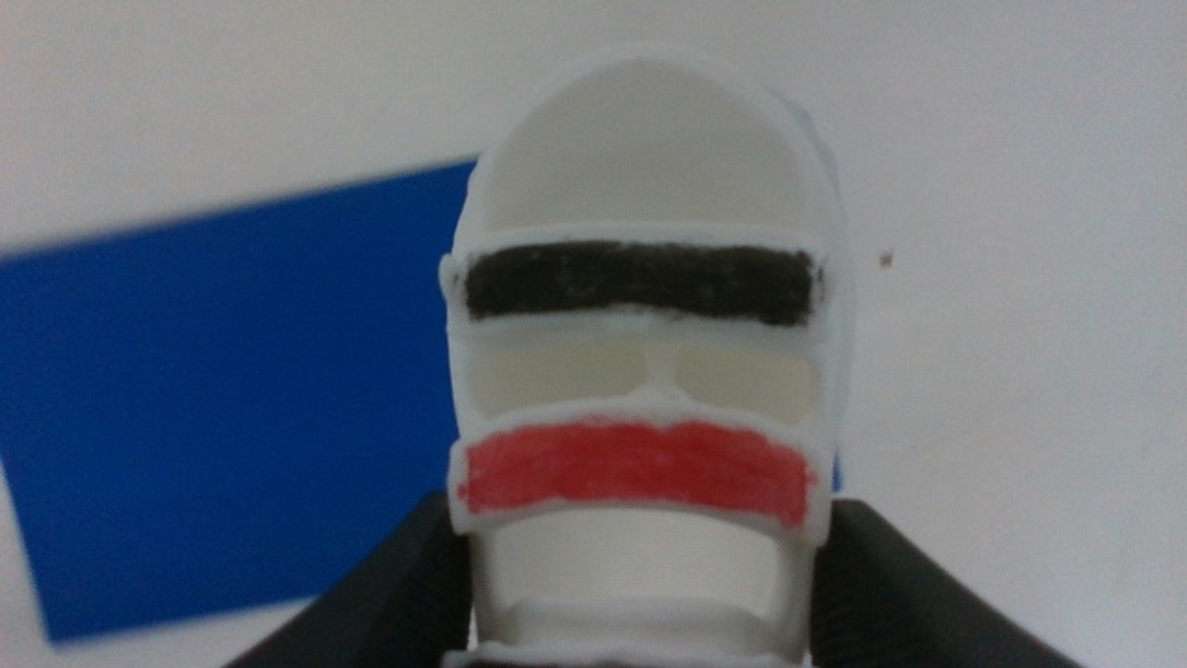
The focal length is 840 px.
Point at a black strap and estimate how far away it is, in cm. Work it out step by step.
Location: (637, 281)
Opposite edges: (466, 279), (811, 285)
Span in the image = √((811 − 466)² + (285 − 279)²) = 345 px
True span ≈ 4.0 cm
Distance = focal length × true span ÷ span in the image = 840 × 4.0 ÷ 345 = 9.7 cm
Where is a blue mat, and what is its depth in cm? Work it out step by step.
Location: (225, 409)
Opposite edges: (215, 215), (296, 598)
Span in the image = √((296 − 215)² + (598 − 215)²) = 391 px
True span ≈ 9.0 cm
Distance = focal length × true span ÷ span in the image = 840 × 9.0 ÷ 391 = 19.3 cm
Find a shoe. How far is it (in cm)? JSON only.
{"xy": [638, 401], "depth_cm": 9.1}
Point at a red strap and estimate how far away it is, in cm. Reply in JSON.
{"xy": [637, 470], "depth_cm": 8.9}
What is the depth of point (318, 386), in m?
0.192
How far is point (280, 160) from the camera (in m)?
0.190
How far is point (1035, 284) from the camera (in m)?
0.194
